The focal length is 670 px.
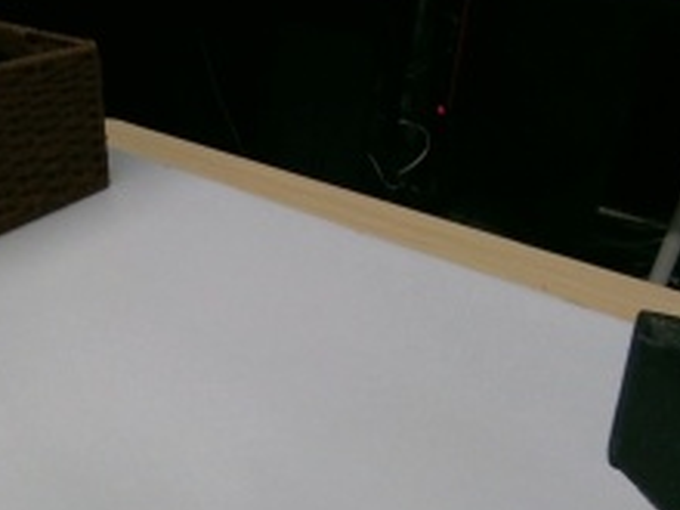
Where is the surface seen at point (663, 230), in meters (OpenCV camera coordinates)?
(0.854, -0.064, 1.999)

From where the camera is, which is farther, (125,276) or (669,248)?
(669,248)

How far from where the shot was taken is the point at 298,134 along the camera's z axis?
1611mm

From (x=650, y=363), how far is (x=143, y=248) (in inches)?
16.80

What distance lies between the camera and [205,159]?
66.7 centimetres

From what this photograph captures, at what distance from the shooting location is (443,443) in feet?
1.11

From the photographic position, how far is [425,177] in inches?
75.03

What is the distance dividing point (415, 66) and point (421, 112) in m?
0.12

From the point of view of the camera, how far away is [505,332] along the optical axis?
421mm

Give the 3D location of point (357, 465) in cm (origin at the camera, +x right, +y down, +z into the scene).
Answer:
(0.7, 9.8, 31.8)

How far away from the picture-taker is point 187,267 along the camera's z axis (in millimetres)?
456

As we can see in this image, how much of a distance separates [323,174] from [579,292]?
118.3 centimetres

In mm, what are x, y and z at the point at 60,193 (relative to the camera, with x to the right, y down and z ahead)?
(-222, -50, 507)

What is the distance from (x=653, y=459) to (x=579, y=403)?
0.30 metres

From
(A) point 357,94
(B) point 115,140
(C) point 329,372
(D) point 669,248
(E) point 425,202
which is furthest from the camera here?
(E) point 425,202

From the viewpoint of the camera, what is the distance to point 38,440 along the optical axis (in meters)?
0.31

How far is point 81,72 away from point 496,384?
0.37 m

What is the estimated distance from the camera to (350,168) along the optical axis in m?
1.61

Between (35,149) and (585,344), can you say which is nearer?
(585,344)

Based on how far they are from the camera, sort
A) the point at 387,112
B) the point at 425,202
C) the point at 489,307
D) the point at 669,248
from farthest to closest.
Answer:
the point at 425,202 → the point at 387,112 → the point at 669,248 → the point at 489,307

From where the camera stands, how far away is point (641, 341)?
8.7 centimetres

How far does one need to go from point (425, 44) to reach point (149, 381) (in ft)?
5.30

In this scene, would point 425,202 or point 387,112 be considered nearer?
point 387,112
